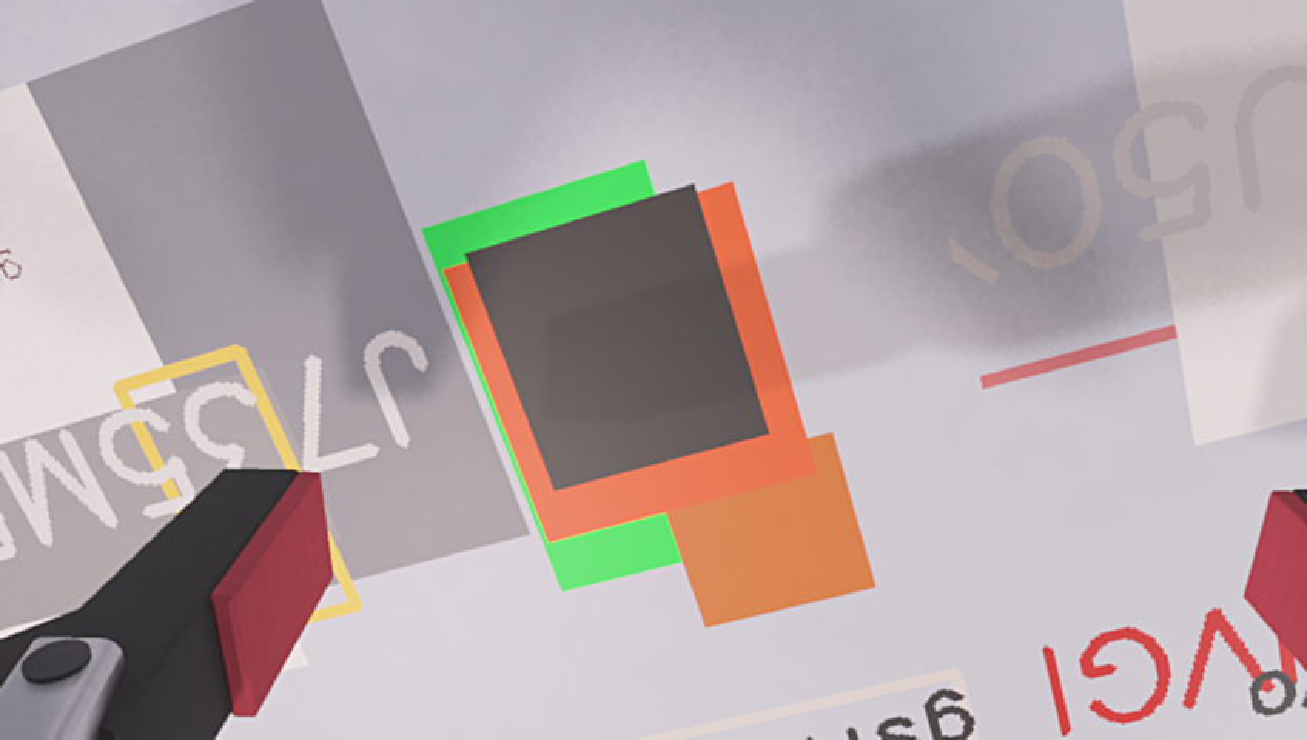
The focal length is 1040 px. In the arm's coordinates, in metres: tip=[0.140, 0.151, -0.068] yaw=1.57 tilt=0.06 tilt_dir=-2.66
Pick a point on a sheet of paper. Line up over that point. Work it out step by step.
Sheet of paper: at (678, 352)
Where the gripper would land: (775, 453)
Error right in the picture ≈ -0.012 m
Error up in the picture ≈ 0.013 m
Picture right, in the arm's axes = (cos(yaw), sin(yaw)) = (cos(1.57), sin(1.57)) = (0.001, 1.000)
Picture up, in the arm's axes = (-sin(yaw), cos(yaw)) = (-1.000, 0.001)
Move = error right * picture right + error up * picture up = -0.012 * (0.001, 1.000) + 0.013 * (-1.000, 0.001) = (-0.013, -0.012) m
Goal = tip + move = (0.140, 0.151) + (-0.013, -0.012) = (0.127, 0.139) m
Distance to move = sqrt((-0.013)^2 + (-0.012)^2) = 0.018 m
Already lined up (within 0.02 m)? 0.018 < 0.02, so yes
